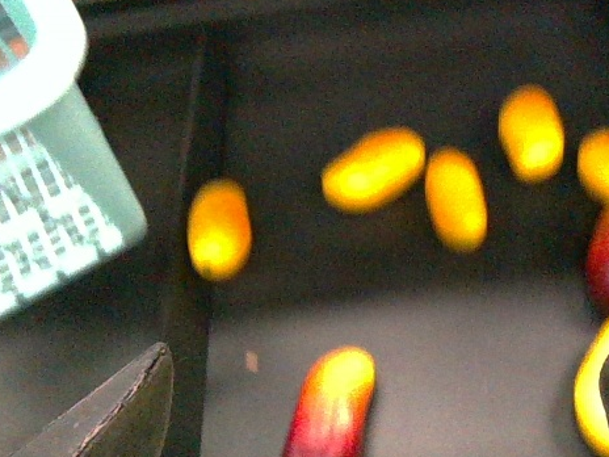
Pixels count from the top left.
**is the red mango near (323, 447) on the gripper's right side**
no

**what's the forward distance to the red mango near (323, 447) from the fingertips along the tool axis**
192 millimetres

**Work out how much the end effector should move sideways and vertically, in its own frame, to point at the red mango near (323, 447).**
24 millimetres left and 259 millimetres down

